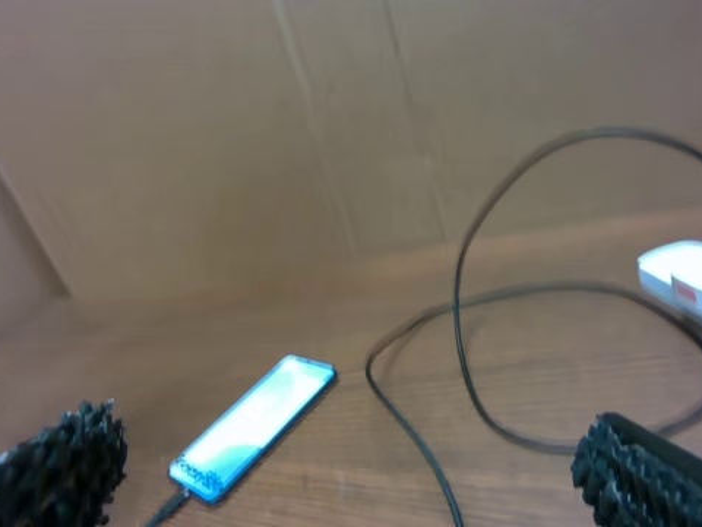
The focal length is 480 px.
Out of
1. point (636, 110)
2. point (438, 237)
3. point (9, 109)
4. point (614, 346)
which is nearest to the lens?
point (614, 346)

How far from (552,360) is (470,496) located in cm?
14.0

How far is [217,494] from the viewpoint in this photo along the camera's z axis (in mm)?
364

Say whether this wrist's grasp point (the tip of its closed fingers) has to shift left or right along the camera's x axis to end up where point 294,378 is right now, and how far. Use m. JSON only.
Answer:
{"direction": "left", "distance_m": 0.057}

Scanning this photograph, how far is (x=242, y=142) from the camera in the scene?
27.58 inches

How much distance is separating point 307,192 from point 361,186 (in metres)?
0.086

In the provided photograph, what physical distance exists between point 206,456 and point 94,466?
0.358 metres

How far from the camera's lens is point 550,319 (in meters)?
0.430

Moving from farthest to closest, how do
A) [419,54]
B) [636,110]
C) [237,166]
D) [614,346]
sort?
[237,166] > [419,54] > [636,110] > [614,346]

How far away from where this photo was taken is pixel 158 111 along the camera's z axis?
72.6 centimetres

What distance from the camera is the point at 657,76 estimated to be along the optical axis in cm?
48.6

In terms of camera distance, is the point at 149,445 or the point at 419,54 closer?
the point at 149,445

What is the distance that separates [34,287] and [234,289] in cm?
55.8

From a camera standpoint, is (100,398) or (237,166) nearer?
(100,398)

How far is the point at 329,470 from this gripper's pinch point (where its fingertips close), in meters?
0.291

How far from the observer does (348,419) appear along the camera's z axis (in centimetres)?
40.3

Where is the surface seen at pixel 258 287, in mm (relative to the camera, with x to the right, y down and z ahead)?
(-141, 37, 727)

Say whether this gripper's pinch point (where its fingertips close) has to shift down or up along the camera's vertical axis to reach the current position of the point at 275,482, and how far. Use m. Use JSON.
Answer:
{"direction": "down", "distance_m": 0.134}

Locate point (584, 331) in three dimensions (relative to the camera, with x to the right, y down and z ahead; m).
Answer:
(0.200, 0.058, 0.401)

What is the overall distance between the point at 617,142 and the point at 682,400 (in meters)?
0.324

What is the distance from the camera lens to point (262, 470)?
1.253ft

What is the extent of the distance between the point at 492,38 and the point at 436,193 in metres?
0.196

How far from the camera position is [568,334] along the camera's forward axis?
404 millimetres

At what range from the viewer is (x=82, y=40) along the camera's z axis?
71.7 centimetres

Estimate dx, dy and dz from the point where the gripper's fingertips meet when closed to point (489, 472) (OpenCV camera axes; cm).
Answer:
(9.0, 10.4, 21.7)

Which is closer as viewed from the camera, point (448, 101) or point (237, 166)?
point (448, 101)

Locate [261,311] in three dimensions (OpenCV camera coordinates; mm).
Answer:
(-122, 64, 647)
